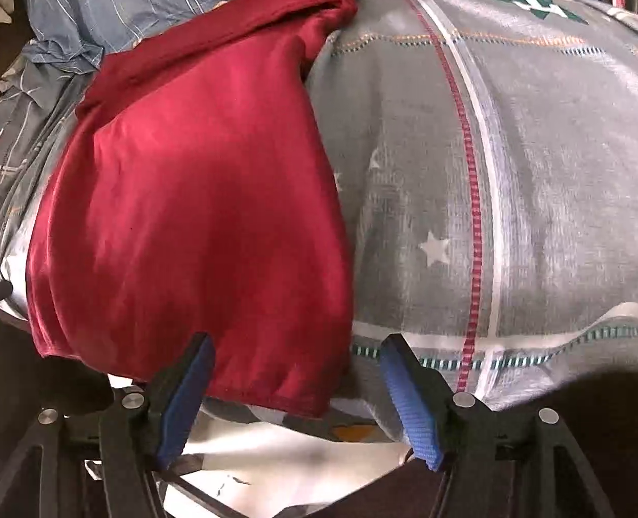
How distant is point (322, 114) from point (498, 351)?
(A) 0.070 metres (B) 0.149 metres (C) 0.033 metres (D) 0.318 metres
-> (B)
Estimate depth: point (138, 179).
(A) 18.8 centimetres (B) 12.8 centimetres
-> (A)
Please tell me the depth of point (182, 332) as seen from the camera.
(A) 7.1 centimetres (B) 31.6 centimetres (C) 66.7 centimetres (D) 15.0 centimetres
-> (D)
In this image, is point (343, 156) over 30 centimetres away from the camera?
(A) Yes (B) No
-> (B)
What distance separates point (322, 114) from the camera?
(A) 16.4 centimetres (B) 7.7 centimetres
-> (A)
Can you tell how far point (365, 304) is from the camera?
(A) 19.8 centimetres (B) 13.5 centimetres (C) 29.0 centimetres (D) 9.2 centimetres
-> (B)
